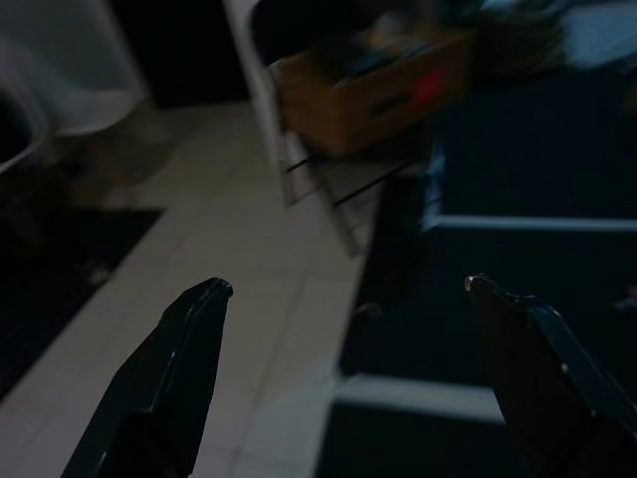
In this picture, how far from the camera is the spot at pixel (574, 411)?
7 centimetres.
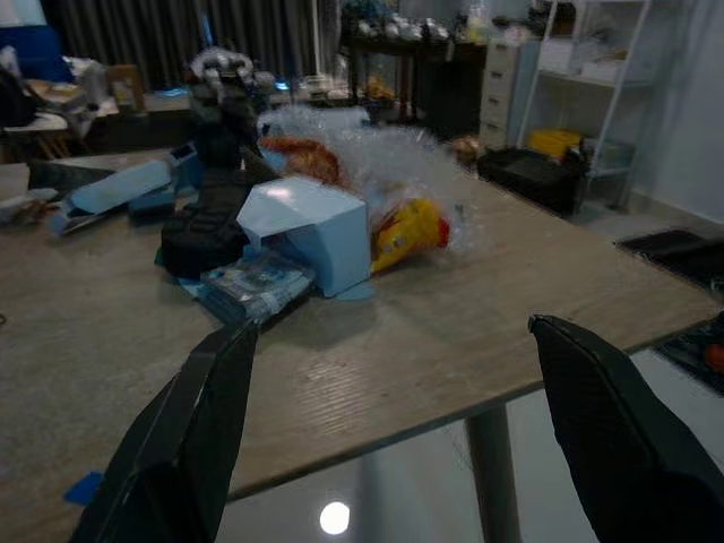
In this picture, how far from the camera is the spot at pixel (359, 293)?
35 centimetres.
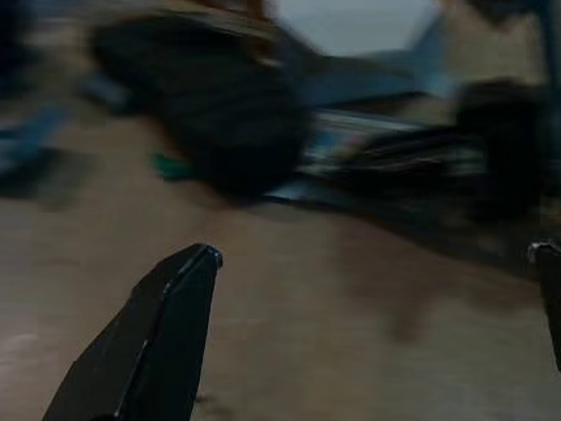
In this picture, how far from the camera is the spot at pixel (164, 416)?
8 centimetres.
